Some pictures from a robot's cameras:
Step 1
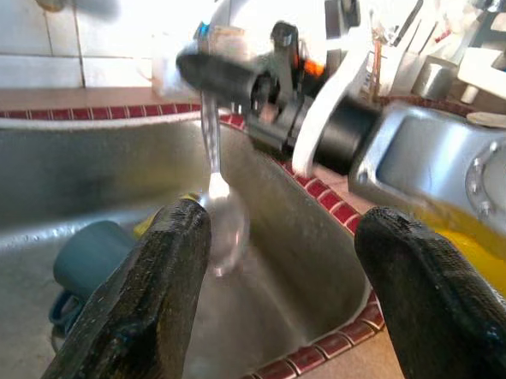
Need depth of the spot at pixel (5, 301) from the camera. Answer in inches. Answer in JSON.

{"value_in": 13.8}

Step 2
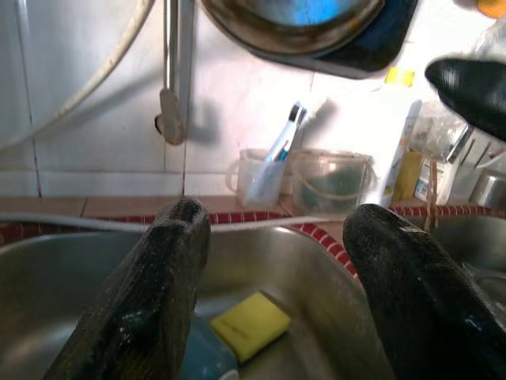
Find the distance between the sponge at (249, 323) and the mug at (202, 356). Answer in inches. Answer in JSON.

{"value_in": 4.4}

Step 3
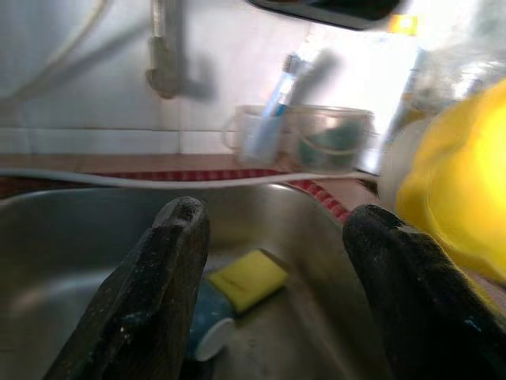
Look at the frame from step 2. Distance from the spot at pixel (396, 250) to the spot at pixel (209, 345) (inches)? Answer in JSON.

{"value_in": 12.9}

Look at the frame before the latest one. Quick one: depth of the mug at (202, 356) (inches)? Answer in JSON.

{"value_in": 13.2}

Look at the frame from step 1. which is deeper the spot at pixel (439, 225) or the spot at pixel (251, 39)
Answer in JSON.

{"value": "spot at pixel (251, 39)"}

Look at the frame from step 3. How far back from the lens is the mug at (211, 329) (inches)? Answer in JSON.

{"value_in": 13.1}

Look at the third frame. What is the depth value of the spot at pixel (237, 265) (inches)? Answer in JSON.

{"value_in": 18.3}

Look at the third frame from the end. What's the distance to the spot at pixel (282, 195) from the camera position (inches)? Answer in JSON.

{"value_in": 14.8}

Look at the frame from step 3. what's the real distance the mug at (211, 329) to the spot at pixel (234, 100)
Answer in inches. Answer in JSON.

{"value_in": 12.4}

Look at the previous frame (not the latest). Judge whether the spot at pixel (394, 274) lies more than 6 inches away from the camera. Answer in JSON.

{"value": false}

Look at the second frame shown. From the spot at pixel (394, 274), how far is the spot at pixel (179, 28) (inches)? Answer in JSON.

{"value_in": 16.2}

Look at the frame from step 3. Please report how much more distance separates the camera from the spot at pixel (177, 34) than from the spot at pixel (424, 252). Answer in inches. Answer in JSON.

{"value_in": 13.5}

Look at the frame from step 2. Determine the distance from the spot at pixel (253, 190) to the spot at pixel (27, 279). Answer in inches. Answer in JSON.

{"value_in": 11.4}

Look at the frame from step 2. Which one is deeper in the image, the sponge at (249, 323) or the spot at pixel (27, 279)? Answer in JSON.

{"value": "sponge at (249, 323)"}

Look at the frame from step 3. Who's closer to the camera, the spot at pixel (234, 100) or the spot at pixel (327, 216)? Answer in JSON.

{"value": "spot at pixel (327, 216)"}

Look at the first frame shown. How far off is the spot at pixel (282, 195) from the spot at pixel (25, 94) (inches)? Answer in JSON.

{"value_in": 12.2}

